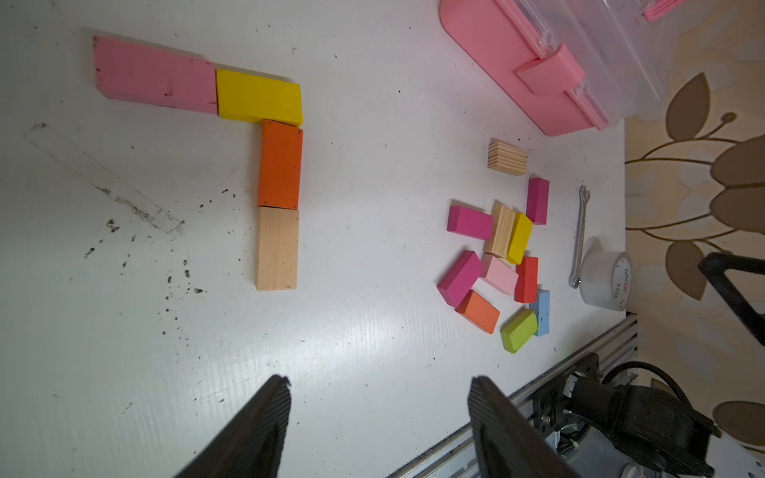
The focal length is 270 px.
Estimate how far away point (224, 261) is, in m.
0.199
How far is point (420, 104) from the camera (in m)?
0.285
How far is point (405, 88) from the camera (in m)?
0.275
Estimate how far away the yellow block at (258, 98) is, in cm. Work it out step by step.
True size ≈ 3.1 cm
Endpoints: (256, 122), (261, 77)
Size in pixels = √((261 − 256)² + (122 − 77)²) = 45 px
Depth = focal length × true size / size in pixels = 270 × 3.1 / 45 = 18.6 cm
